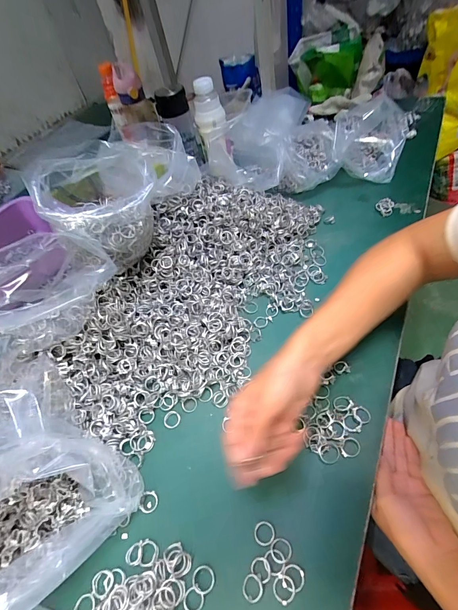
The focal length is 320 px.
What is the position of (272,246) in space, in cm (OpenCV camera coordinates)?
(7.9, -10.6, 58.5)

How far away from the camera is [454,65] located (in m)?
1.320

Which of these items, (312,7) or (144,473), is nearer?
(144,473)

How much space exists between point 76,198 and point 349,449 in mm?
776

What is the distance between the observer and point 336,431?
37.3cm

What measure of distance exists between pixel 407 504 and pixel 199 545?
219mm

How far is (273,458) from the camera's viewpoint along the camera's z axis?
0.939ft

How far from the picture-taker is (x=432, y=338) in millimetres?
1028

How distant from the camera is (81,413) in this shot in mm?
430

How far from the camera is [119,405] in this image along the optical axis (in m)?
0.432

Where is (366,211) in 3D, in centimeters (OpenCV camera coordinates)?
(26.4, -17.9, 61.6)

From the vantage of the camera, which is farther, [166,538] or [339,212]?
[339,212]

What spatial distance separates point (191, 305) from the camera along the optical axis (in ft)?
1.662

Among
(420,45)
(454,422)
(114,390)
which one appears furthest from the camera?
(420,45)

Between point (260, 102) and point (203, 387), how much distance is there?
0.743 meters

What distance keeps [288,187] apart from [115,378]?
1.698ft

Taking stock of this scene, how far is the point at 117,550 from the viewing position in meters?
0.343

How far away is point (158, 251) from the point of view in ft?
1.779

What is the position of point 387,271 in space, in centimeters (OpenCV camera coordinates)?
(17.6, -3.7, 35.3)

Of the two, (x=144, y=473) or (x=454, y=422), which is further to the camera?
(x=144, y=473)

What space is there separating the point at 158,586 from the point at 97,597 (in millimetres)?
66

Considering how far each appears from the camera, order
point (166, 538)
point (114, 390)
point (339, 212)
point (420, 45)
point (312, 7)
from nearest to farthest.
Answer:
point (166, 538) < point (114, 390) < point (339, 212) < point (420, 45) < point (312, 7)

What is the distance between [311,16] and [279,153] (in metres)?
1.500
